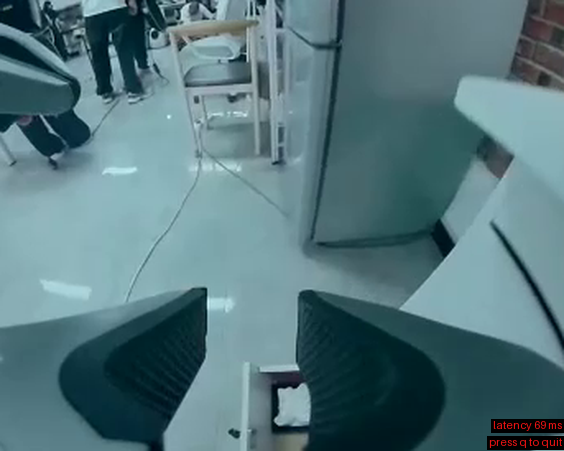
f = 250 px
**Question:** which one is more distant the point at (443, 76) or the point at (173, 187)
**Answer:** The point at (173, 187).

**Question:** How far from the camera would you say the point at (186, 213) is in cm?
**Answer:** 100.8 cm, roughly.

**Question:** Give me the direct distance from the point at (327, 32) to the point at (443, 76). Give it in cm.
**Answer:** Somewhere around 29.8 cm.

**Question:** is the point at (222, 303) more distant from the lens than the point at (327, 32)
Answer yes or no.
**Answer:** Yes

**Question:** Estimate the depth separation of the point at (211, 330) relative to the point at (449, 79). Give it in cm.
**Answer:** The point at (211, 330) is 26.8 cm farther back.

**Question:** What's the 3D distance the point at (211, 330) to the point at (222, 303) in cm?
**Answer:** Roughly 8.9 cm in a straight line.

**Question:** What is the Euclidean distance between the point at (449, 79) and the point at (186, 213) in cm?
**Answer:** approx 100.9 cm

